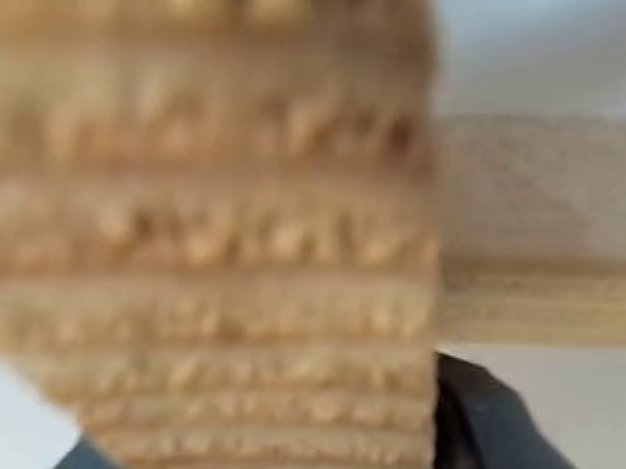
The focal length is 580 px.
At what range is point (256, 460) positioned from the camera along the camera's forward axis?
0.061m

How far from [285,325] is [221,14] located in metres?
0.026

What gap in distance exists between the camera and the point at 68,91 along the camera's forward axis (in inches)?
1.70

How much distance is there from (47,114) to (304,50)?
0.019m

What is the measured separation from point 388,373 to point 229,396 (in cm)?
1.6

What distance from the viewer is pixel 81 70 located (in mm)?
43

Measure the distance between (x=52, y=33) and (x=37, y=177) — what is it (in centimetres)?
1.1

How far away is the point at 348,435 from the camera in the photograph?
0.060 meters

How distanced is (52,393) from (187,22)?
3.7 cm

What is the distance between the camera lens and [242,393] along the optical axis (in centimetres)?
5.6

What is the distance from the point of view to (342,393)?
2.24 inches

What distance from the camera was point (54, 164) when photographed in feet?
0.150

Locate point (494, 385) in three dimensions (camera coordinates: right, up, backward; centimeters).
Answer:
(2.2, -1.8, -6.9)

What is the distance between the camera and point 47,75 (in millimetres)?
43

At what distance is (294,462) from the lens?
0.201 ft

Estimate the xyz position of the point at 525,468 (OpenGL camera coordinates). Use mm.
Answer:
(22, -24, -58)

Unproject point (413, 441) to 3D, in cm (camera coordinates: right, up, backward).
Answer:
(1.1, -2.3, -6.1)
